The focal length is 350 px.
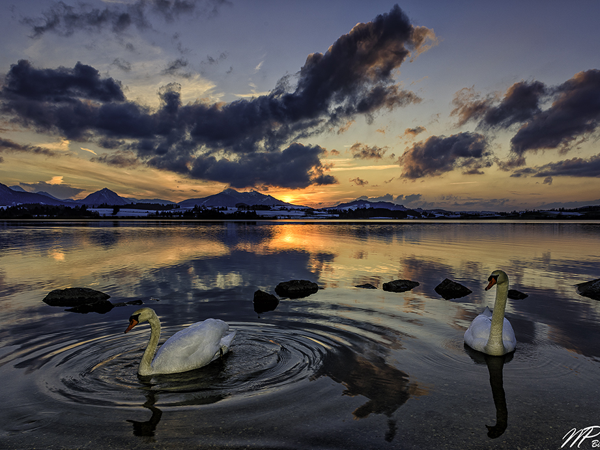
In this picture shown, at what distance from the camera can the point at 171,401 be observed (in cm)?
706

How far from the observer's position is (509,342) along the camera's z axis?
31.3 feet

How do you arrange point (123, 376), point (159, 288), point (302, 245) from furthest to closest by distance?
1. point (302, 245)
2. point (159, 288)
3. point (123, 376)

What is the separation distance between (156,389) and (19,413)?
2352 mm

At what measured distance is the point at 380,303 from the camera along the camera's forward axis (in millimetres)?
15416

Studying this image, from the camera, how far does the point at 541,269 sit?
25742 millimetres

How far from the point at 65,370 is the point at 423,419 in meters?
8.24

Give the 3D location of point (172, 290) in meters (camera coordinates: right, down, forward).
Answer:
(-6.83, 3.52, 18.90)

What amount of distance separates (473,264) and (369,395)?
2513 cm

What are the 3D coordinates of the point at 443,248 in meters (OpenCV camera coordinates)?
(17.54, 2.91, 42.06)

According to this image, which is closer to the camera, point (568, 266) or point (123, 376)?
point (123, 376)

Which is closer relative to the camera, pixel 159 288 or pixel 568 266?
pixel 159 288

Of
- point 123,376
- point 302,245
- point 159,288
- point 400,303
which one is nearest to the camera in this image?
point 123,376

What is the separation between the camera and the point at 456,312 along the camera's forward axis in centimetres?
1407

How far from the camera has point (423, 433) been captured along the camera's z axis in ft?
19.3

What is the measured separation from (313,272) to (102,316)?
561 inches

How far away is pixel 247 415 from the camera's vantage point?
643 centimetres

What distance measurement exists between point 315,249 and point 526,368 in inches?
1287

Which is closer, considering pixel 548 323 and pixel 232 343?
pixel 232 343

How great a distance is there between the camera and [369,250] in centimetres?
3949

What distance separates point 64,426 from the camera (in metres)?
6.24

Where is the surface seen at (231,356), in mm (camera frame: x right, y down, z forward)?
(-1849, 3580, 9515)

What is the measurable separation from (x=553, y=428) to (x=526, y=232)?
282ft
